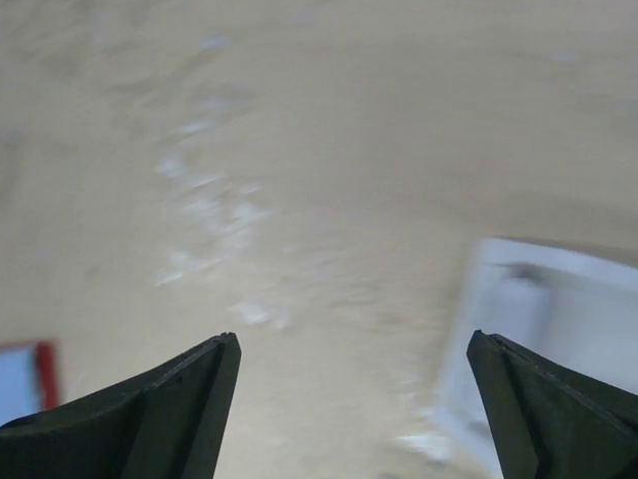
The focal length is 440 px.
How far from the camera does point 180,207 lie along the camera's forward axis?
35.6 centimetres

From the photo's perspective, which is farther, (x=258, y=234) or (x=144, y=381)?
(x=258, y=234)

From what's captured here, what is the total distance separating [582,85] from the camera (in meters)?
0.28

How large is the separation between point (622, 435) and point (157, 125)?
0.37 m

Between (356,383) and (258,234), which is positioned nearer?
(356,383)

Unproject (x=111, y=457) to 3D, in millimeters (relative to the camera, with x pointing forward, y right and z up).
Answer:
(77, -35, -37)

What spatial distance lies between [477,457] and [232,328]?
0.644 feet

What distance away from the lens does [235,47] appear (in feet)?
1.15

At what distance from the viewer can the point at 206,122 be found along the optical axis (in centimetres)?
35.3

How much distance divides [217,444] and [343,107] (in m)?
0.25

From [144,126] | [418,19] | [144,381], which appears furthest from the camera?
[144,126]

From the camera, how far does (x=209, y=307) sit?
346 mm

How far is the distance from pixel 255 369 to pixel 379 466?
112 millimetres

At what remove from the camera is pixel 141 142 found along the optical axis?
368mm

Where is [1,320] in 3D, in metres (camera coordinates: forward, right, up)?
(0.399, -0.268, -0.069)

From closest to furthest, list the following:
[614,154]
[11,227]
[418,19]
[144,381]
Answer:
[144,381] → [614,154] → [418,19] → [11,227]

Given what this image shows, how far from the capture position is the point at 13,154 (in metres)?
0.40

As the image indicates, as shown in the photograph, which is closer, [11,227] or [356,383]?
[356,383]

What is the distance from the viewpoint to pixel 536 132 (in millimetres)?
285

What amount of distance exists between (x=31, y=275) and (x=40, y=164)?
3.66 inches

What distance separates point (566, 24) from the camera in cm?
28.2

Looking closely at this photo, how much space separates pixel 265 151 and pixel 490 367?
0.25 m

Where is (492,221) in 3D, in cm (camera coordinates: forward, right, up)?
(29.0, 11.8, 1.2)
